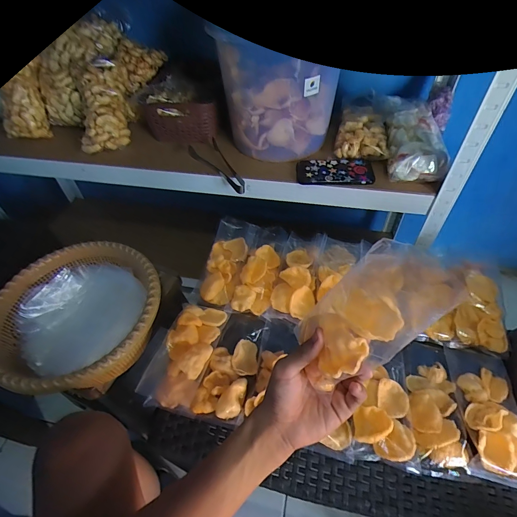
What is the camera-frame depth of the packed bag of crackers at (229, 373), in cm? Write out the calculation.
Edge pixels: (257, 317), (215, 417)
Actual size across the view ≈ 18.8 cm
Size in pixels = √((257 - 215)² + (417 - 317)²) = 108 px
Focal length ≈ 320 px
Distance = focal length · actual size / size in pixels = 320 · 18.8 / 108 = 55.7 cm
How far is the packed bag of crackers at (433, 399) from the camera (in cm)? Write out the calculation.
Edge pixels: (418, 343), (446, 470)
Actual size across the view ≈ 20.3 cm
Size in pixels = √((446 - 418)² + (470 - 343)²) = 130 px
Distance = focal length · actual size / size in pixels = 320 · 20.3 / 130 = 50.0 cm
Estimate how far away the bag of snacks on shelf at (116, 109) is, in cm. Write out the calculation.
Edge pixels: (134, 42), (84, 152)
Actual size across the view ≈ 28.2 cm
Size in pixels = √((134 - 84)² + (152 - 42)²) = 121 px
Distance = focal length · actual size / size in pixels = 320 · 28.2 / 121 = 74.6 cm
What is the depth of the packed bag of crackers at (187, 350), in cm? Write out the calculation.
Edge pixels: (206, 307), (161, 406)
Actual size across the view ≈ 18.9 cm
Size in pixels = √((206 - 161)² + (406 - 307)²) = 109 px
Distance = focal length · actual size / size in pixels = 320 · 18.9 / 109 = 55.5 cm
